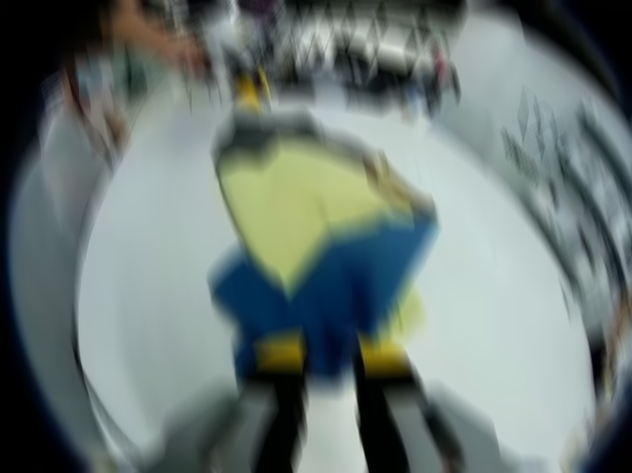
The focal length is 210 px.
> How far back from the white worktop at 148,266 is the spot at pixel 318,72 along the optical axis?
about 163.7 cm
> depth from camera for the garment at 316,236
about 20.9 cm
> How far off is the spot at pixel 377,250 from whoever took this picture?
about 19.0 cm
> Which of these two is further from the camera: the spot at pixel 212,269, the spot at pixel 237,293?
the spot at pixel 212,269
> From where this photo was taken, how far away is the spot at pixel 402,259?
about 19.0 cm
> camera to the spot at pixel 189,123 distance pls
about 31.9 cm
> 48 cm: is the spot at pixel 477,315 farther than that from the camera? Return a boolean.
false
